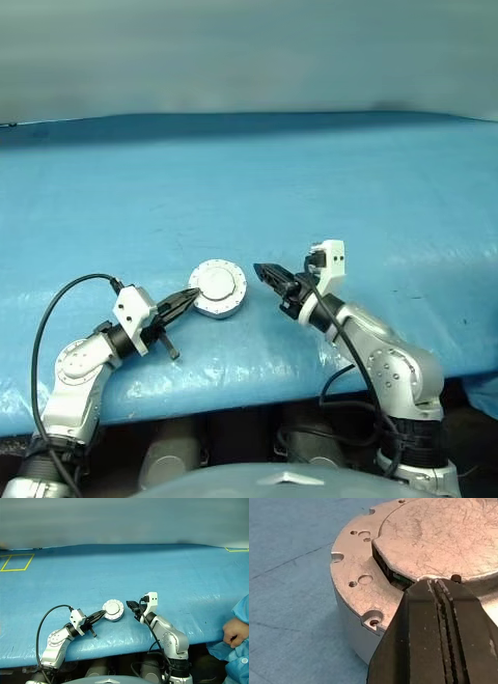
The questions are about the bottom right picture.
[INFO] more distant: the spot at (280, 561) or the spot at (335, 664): spot at (280, 561)
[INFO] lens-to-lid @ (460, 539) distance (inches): 4.9
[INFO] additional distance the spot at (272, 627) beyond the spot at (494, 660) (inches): 3.8
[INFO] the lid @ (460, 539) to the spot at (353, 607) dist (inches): 1.9
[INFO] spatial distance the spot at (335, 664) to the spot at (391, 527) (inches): 2.3
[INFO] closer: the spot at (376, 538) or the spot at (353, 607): spot at (353, 607)
